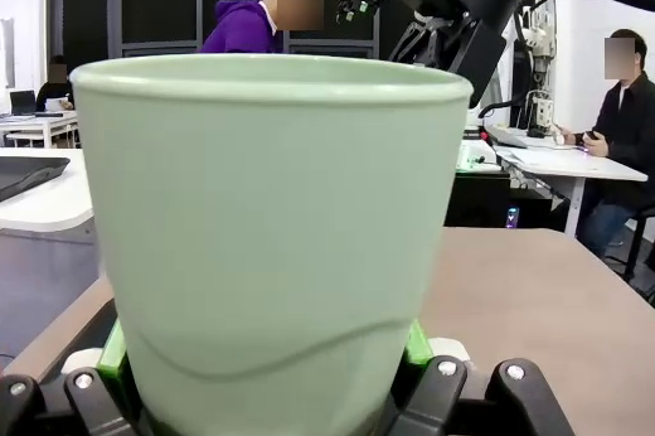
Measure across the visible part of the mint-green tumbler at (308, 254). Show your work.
True span ≈ 6.5 cm
Endpoints: (104, 259), (435, 251)
Span in the image = √((435 - 104)² + (259 - 251)²) = 331 px
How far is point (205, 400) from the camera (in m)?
0.09
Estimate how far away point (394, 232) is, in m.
0.07
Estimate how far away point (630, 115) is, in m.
1.69
